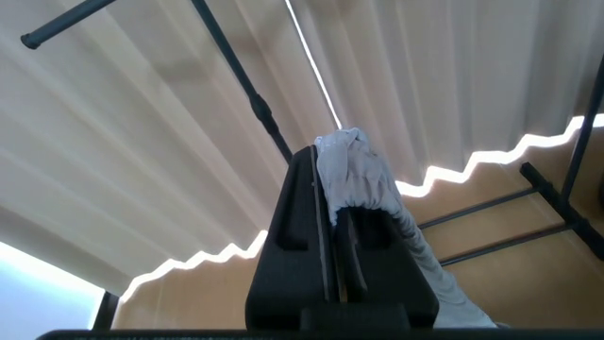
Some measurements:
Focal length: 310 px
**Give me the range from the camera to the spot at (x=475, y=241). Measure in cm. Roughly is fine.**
Roughly 107cm from the viewpoint.

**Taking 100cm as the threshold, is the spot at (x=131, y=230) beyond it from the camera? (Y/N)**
Y

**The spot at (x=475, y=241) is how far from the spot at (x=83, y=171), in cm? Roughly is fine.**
Roughly 134cm in a straight line.

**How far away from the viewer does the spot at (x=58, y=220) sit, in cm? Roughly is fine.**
The camera is 114cm from the spot at (x=58, y=220).

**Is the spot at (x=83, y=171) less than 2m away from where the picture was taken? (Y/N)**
Y

